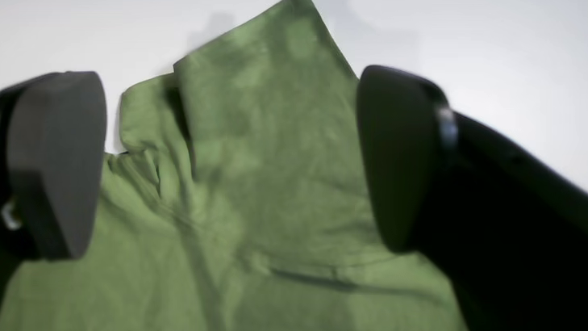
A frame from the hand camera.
In this picture, how far from the camera is the spot at (15, 327) in centimeters? A rough figure will do. Just the number. 28
Depth of the spot at (243, 106) from the viewer in centimeters? A rough figure will do. Just the number. 30
Give the depth of the spot at (278, 18) relative to the camera. (Unit: centimeters) A rough figure will do. Just the number. 30
I wonder if the spot at (289, 245) is further away from the camera than the spot at (412, 157). Return a boolean. True
What's the z-distance of the spot at (285, 61) from the camera in centimeters? A rough figure will do. Just the number. 30
Camera-to-spot at (365, 293) range in centimeters? A rough figure will do. Just the number. 33
